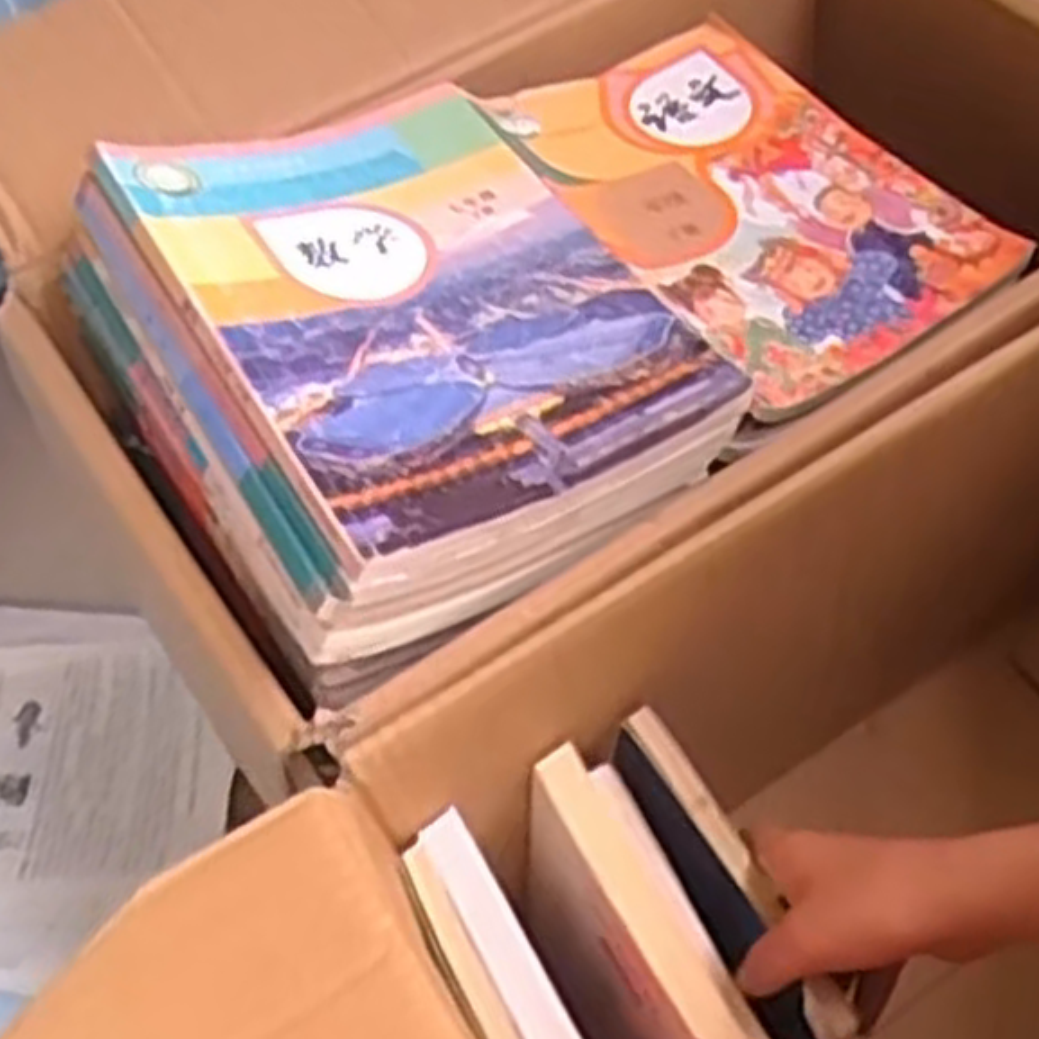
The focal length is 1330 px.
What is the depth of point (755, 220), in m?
0.680
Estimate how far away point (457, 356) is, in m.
0.580
